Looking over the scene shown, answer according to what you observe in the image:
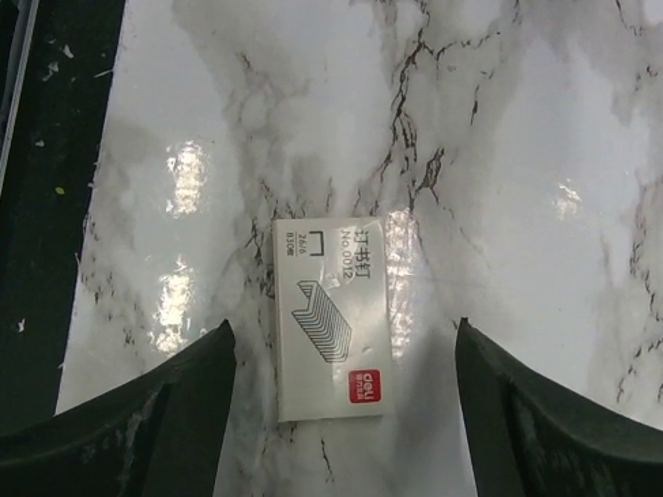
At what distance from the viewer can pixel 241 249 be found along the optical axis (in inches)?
6.35

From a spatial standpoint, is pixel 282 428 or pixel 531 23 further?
pixel 531 23

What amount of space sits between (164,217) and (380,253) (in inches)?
2.58

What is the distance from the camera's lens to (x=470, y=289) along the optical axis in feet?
0.532

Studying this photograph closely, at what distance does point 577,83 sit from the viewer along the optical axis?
177 mm

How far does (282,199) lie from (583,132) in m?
0.102

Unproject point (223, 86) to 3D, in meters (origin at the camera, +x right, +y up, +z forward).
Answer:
(-0.033, 0.050, 0.170)

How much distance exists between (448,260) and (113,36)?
127 mm

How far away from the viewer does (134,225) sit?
0.161m

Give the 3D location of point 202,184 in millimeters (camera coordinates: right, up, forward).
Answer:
(-39, 19, 164)

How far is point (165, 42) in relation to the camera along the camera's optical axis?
0.172 metres

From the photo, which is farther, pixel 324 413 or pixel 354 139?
pixel 354 139

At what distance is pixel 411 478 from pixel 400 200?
0.083 metres

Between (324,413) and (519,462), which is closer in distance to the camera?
(519,462)

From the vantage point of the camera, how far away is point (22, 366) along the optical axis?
0.158m

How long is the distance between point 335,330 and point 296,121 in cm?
6.8

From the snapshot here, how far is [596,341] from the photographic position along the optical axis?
16.1cm

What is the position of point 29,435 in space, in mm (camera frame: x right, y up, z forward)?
(-47, -29, 84)

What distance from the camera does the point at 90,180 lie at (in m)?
0.168

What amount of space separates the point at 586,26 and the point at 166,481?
0.188 metres

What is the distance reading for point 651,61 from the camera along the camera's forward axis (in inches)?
7.09

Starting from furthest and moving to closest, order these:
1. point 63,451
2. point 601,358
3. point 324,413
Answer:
point 601,358, point 324,413, point 63,451

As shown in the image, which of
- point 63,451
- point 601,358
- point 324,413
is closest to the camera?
point 63,451
